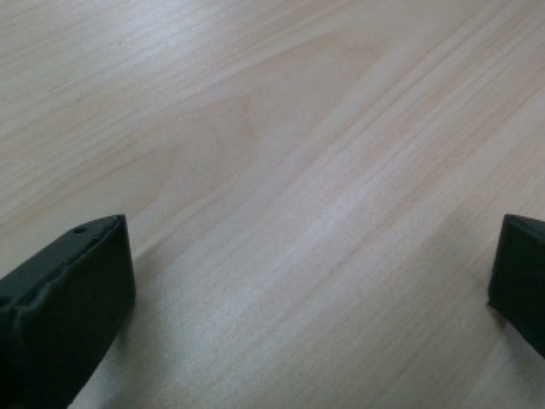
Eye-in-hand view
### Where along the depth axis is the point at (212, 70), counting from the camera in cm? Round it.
approximately 13 centimeters

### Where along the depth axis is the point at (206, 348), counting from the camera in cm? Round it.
approximately 9 centimeters

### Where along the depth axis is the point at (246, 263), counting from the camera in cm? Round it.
approximately 10 centimeters

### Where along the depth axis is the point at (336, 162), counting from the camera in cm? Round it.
approximately 12 centimeters

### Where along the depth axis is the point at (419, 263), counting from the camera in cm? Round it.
approximately 10 centimeters

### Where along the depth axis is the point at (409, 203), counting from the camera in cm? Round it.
approximately 11 centimeters

